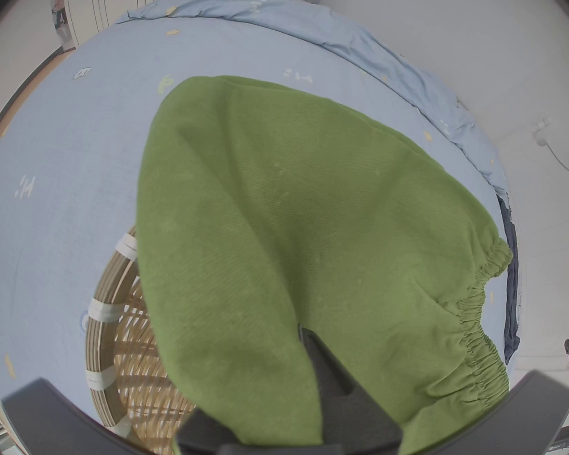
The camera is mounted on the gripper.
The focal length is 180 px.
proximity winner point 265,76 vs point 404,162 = point 404,162
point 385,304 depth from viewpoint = 11.6 cm
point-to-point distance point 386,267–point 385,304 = 2.9 cm
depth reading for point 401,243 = 11.4 cm
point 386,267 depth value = 11.5 cm
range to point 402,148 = 10.2 cm
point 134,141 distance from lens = 14.6 cm
